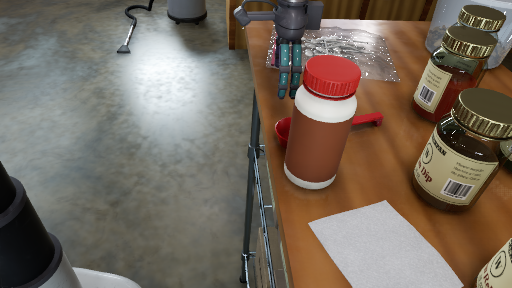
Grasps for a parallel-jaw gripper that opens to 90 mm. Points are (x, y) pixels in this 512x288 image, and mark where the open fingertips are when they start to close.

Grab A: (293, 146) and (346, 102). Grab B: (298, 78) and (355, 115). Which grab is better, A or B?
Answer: B

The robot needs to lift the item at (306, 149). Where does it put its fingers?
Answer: [[287, 88], [366, 105]]

